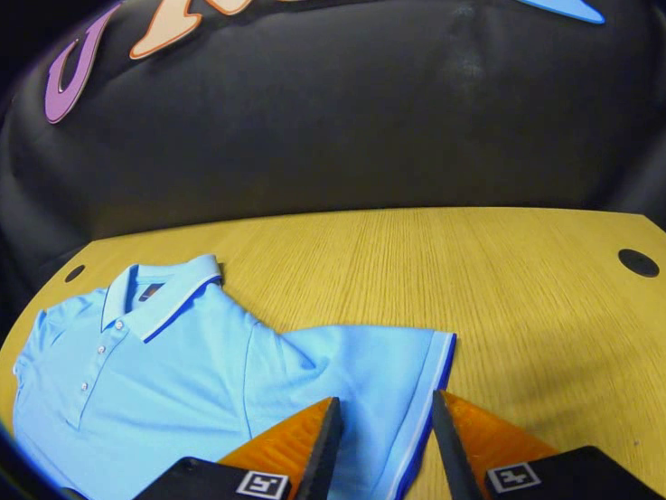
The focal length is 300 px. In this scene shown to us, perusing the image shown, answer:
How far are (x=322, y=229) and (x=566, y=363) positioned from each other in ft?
0.96

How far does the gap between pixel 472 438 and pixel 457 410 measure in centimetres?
2.4

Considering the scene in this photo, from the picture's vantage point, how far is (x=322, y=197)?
38.0 cm

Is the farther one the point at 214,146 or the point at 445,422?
the point at 214,146

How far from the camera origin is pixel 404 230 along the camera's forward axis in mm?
318

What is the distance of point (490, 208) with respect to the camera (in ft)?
1.13

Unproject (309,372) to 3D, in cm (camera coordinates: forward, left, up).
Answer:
(16.2, 1.7, -8.3)

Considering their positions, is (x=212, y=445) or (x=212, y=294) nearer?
(x=212, y=445)

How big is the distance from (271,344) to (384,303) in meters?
0.09

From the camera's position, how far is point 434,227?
31.5 cm

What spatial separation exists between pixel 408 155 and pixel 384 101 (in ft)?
0.27

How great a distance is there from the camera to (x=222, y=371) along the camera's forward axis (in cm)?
17.6

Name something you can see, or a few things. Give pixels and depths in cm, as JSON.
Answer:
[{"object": "worktop", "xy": [529, 302], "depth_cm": 18.5}, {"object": "shirt", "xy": [160, 374], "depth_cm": 17.2}]

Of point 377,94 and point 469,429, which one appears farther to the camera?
point 377,94

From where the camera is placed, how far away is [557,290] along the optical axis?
18.9 cm

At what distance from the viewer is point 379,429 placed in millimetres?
123

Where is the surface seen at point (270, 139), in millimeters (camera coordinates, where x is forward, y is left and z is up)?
(334, 82, 155)

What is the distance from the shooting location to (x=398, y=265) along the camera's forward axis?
25.9cm
